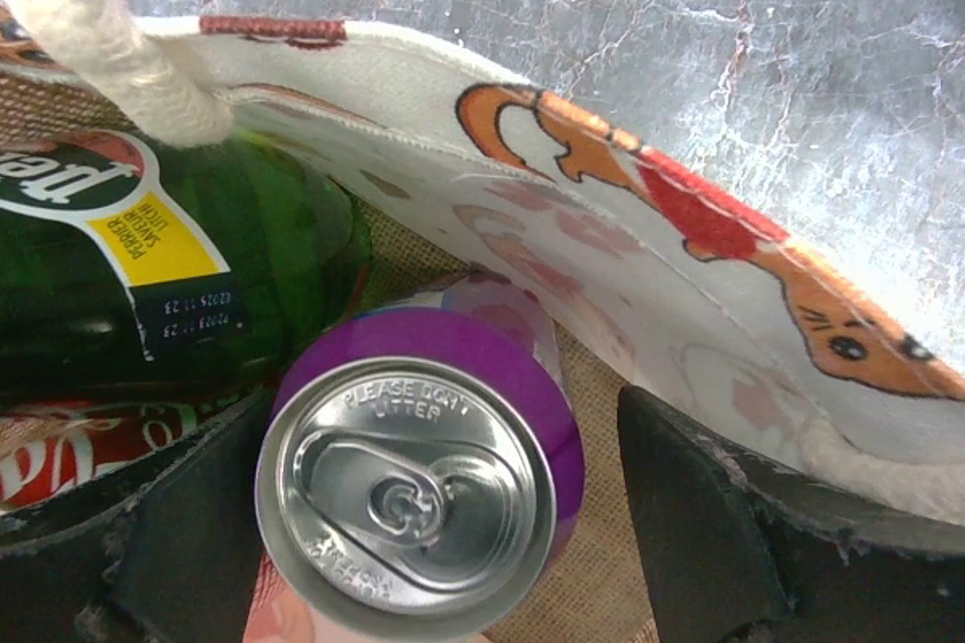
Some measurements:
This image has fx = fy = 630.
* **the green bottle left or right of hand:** left
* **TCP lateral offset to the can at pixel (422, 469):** 4 millimeters left
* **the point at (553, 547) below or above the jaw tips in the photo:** below
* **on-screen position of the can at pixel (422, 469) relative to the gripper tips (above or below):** below
